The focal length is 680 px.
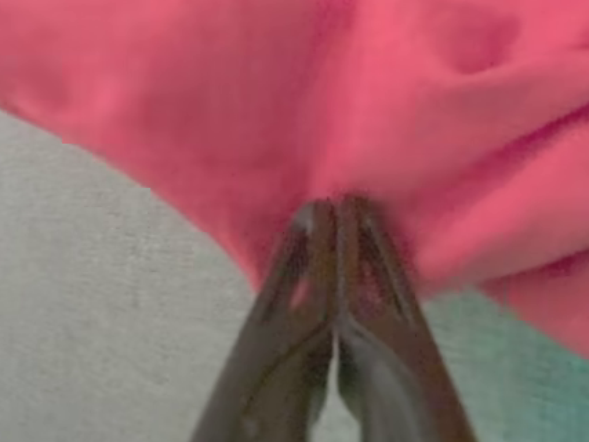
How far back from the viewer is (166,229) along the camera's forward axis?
0.208m

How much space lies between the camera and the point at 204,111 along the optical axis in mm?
118

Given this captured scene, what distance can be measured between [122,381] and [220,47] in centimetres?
14.4

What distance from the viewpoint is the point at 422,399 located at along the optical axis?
7.0 centimetres

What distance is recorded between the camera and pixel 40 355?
274 mm

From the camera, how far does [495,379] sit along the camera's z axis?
12.9cm

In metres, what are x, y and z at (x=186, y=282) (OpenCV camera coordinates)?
(-0.031, 0.018, 0.200)

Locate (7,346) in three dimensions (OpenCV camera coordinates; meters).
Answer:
(-0.122, 0.053, 0.300)

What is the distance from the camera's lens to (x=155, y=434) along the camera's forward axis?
0.702ft

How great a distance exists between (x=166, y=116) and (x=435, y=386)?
7.0 cm

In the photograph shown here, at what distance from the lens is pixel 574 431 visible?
4.66 inches

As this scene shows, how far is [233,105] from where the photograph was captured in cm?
11.7

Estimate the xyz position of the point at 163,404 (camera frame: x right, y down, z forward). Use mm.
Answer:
(-39, 54, 210)

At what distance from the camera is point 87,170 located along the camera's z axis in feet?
0.811

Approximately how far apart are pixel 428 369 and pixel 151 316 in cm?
15.4
